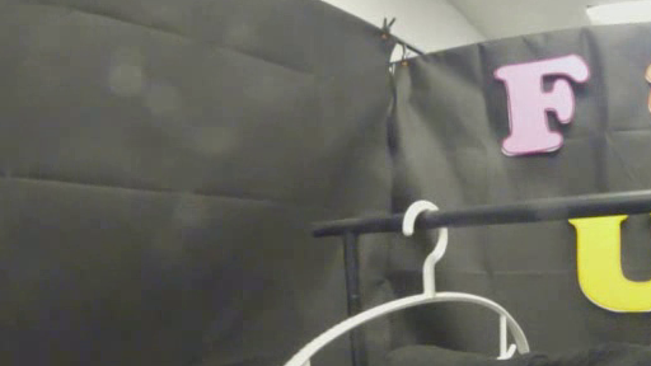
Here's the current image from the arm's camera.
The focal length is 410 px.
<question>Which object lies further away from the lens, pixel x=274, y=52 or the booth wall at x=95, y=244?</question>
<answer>pixel x=274, y=52</answer>
